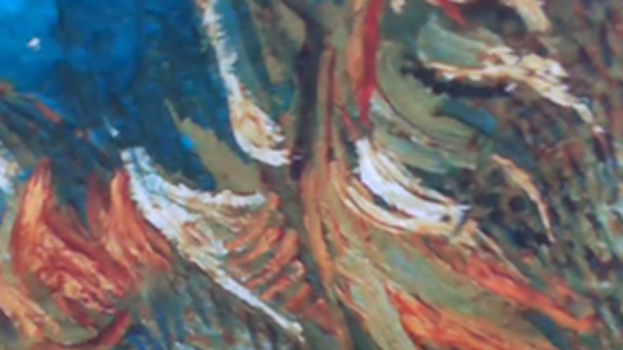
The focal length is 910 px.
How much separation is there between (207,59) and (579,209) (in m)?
0.139

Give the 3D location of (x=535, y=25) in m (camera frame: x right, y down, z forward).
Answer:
(0.077, -0.052, 0.333)

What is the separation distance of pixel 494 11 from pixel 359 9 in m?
0.047

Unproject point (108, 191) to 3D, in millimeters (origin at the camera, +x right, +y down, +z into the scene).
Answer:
(-73, 6, 322)

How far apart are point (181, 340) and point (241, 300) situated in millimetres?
26

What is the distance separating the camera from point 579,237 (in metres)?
0.327

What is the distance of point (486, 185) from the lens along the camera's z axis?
12.91 inches

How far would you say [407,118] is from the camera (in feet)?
1.079

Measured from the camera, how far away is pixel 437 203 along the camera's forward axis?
1.071 feet

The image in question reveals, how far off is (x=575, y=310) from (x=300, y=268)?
3.72 inches

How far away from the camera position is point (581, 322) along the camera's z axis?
0.323 m

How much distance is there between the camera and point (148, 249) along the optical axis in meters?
0.320

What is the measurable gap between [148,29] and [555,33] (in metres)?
0.143

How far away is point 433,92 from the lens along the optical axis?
330 millimetres

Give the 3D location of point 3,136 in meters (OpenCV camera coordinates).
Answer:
(-0.111, -0.014, 0.322)

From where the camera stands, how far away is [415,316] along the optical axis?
32.2cm

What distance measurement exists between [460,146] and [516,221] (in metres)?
0.032

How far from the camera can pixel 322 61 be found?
330 millimetres
